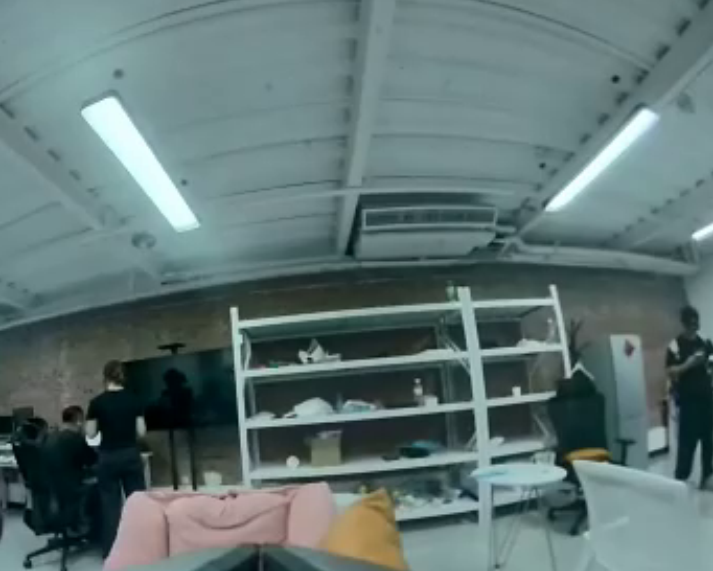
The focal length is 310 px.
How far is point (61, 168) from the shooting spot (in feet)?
5.289

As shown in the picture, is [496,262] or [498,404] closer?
[498,404]

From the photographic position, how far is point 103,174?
6.158ft

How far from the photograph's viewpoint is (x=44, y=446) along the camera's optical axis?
1.299 metres

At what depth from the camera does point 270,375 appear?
97.71 inches

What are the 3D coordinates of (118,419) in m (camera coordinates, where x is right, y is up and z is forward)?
(-1.709, -0.891, 1.705)

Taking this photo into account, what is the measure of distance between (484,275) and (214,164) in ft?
9.678

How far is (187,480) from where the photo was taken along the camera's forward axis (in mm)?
2325

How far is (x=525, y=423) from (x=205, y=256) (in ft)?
12.766

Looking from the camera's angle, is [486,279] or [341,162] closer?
[341,162]

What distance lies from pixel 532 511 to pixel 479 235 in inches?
99.81

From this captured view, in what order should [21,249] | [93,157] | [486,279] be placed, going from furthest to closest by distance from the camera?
[486,279] > [21,249] > [93,157]

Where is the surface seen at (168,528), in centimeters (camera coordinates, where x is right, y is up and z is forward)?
(-50.7, -66.5, 59.7)

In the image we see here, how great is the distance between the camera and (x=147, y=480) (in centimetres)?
221.7

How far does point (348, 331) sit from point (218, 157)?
192.0cm

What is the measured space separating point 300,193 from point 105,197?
154.2cm

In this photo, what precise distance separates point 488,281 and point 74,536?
4750 millimetres

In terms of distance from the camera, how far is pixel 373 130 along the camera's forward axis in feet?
7.497

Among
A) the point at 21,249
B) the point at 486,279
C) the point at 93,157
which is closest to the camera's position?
the point at 93,157

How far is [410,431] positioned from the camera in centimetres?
289.8

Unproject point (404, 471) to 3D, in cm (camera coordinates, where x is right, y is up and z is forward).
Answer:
(54.2, -171.0, 271.7)

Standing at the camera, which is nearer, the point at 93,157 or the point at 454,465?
the point at 93,157

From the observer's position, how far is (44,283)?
2.715m
